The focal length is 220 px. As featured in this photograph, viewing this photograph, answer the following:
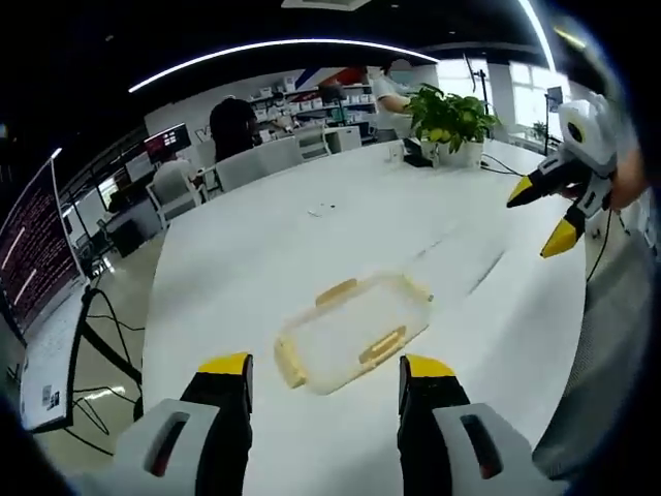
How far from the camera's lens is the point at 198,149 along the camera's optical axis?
2660 millimetres

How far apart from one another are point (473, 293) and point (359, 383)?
7.71 inches

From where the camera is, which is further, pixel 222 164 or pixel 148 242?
pixel 148 242

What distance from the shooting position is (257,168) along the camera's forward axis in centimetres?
101.2

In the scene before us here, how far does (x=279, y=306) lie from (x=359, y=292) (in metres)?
0.118

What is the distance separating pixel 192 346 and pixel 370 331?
261 mm

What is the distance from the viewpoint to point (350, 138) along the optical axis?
3.044 m

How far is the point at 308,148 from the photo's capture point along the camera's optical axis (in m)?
2.962

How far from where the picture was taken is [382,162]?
0.829 m

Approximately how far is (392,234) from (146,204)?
4.259 meters

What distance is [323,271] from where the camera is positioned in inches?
13.94

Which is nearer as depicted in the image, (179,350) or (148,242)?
(179,350)

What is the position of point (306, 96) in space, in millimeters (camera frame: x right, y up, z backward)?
(-499, 3883, -4293)

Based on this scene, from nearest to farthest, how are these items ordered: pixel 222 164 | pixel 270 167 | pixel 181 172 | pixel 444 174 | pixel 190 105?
pixel 444 174, pixel 222 164, pixel 270 167, pixel 181 172, pixel 190 105

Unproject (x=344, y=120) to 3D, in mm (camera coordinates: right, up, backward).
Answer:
(353, 2688, -3740)

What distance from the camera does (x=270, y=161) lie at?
1.029 m

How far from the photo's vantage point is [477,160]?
24.04 inches
